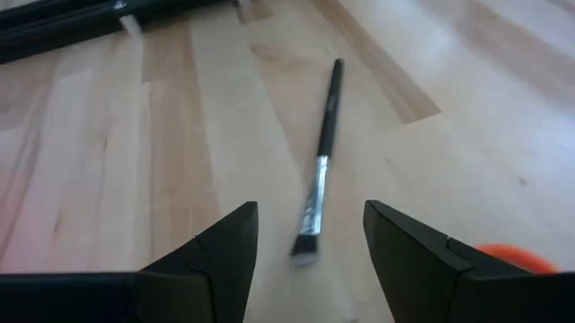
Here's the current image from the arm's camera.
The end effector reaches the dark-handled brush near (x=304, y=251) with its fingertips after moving 4 millimeters left, 22 millimeters down and 7 millimeters forward.
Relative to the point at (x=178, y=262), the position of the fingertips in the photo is higher.
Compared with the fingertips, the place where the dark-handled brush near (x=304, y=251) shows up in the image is lower.
